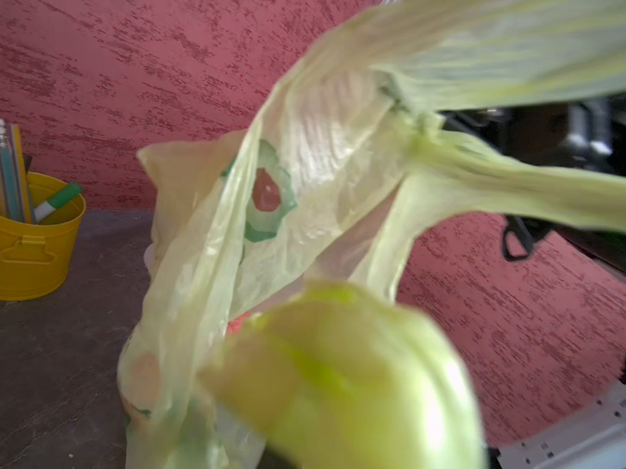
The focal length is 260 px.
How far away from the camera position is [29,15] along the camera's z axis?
0.945 ft

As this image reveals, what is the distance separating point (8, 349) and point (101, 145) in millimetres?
305

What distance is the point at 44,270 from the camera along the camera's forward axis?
0.301 m

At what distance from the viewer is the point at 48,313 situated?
31.5 cm

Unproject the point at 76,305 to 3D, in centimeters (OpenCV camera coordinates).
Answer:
(-31.8, 8.9, 34.2)

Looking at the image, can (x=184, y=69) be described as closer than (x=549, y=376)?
Yes

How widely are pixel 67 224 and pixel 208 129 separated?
1.124ft

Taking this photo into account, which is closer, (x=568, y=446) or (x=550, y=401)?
(x=568, y=446)

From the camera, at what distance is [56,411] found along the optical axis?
260 millimetres

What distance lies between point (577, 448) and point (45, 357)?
2.074 ft

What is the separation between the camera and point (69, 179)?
0.431m

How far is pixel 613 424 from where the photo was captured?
325 mm

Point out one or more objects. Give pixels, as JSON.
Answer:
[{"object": "plastic bag", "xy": [352, 378]}]

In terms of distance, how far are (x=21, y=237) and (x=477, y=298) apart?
2.774ft

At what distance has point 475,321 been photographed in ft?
2.251

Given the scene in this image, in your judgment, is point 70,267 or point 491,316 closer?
point 70,267

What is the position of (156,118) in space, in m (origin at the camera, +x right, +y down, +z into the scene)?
(-0.285, -0.198, 0.466)

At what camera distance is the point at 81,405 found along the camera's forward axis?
27.4cm
